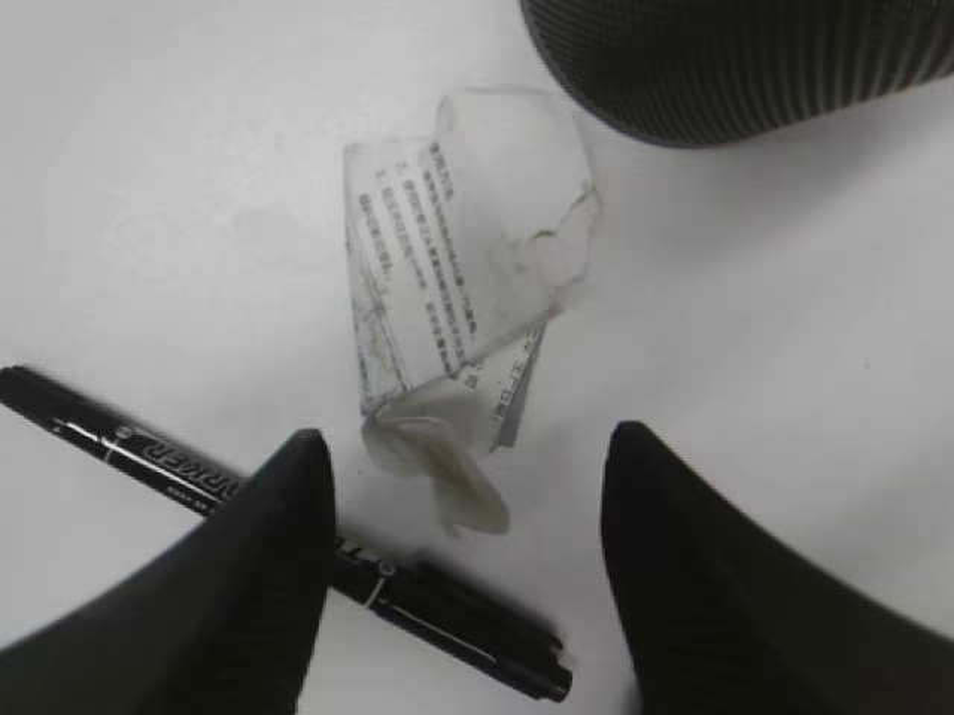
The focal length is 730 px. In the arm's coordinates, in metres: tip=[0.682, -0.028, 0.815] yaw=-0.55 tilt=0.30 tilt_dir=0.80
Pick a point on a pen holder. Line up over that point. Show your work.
Pen holder: at (680, 73)
Going straight down, the gripper lands at: (455, 416)
Error right in the picture ~ 0.036 m
Error up in the picture ~ 0.066 m
Picture right, in the arm's axes = (cos(yaw), sin(yaw)) = (cos(-0.55), sin(-0.55)) = (0.853, -0.523)
Picture up, in the arm's axes = (-sin(yaw), cos(yaw)) = (0.523, 0.853)
Move = error right * picture right + error up * picture up = 0.036 * (0.853, -0.523) + 0.066 * (0.523, 0.853) = (0.065, 0.037) m
Target = tip + move = (0.682, -0.028) + (0.065, 0.037) = (0.747, 0.009) m
Length of the move = sqrt(0.065**2 + 0.037**2) = 0.075 m
Lined up before moving (within 0.02 m)? 0.075 >= 0.02, so no
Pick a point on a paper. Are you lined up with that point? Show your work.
Paper: at (452, 313)
Going straight down, the gripper lands at: (455, 416)
Error right in the picture ~ -0.001 m
Error up in the picture ~ 0.025 m
Picture right, in the arm's axes = (cos(yaw), sin(yaw)) = (cos(-0.55), sin(-0.55)) = (0.853, -0.523)
Picture up, in the arm's axes = (-sin(yaw), cos(yaw)) = (0.523, 0.853)
Move = error right * picture right + error up * picture up = -0.001 * (0.853, -0.523) + 0.025 * (0.523, 0.853) = (0.012, 0.022) m
Target = tip + move = (0.682, -0.028) + (0.012, 0.022) = (0.694, -0.006) m
Length of the move = sqrt(0.012**2 + 0.022**2) = 0.025 m
Lined up (within 0.02 m)? 0.025 >= 0.02, so no
